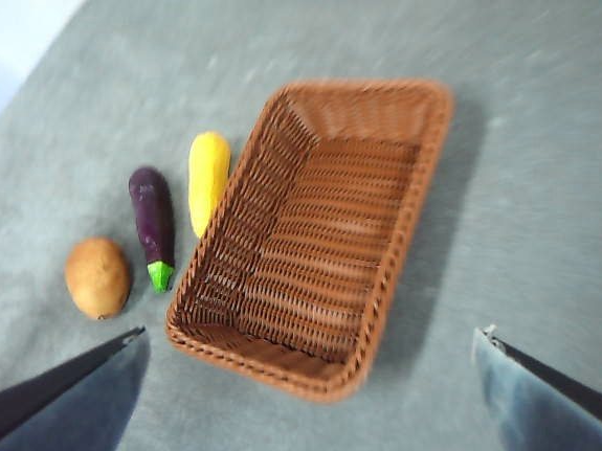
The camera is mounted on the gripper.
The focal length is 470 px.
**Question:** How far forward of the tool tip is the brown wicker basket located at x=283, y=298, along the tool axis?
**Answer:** 28.1cm

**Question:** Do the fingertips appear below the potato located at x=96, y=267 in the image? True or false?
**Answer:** true

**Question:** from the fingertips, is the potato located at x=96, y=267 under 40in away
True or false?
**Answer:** true

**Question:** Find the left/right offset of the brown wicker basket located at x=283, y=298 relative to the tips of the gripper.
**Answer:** left: 3.6cm

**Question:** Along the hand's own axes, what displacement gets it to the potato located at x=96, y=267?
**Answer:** left: 23.0cm; down: 12.1cm; forward: 33.2cm

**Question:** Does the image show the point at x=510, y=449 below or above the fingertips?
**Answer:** below

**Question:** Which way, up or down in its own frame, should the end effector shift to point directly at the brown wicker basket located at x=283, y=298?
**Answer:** down

